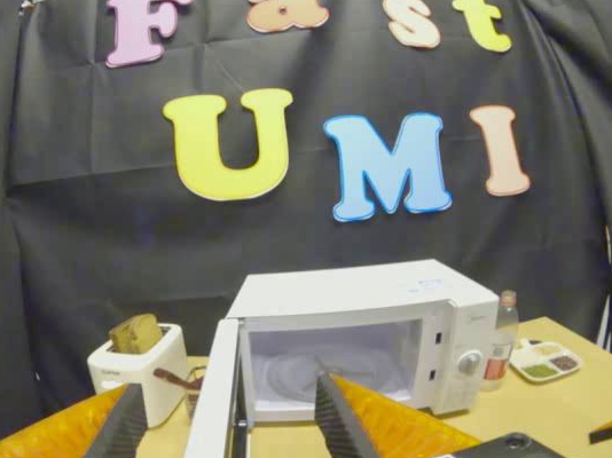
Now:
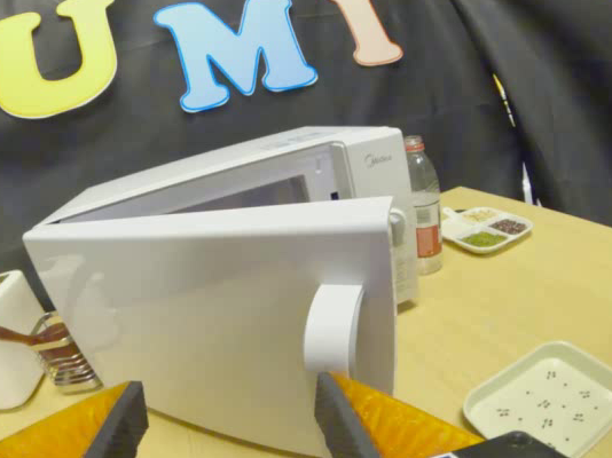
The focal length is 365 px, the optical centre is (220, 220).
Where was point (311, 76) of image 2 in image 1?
[446, 201]
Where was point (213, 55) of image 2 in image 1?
[368, 171]
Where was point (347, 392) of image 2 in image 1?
on the gripper
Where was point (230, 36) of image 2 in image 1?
[386, 154]
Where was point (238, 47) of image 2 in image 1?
[390, 166]
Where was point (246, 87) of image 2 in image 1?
[390, 206]
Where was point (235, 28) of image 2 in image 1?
[391, 147]
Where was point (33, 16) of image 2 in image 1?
[219, 100]
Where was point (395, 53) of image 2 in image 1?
[523, 184]
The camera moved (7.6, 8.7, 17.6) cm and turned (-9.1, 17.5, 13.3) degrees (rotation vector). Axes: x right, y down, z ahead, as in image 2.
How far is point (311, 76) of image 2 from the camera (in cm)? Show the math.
In image 1: (446, 201)
Lens distortion: too large to triangulate
Estimated depth ≈ 90.5 cm
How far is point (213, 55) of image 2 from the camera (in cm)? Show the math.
In image 1: (368, 171)
Lens distortion: too large to triangulate
Estimated depth ≈ 83.0 cm
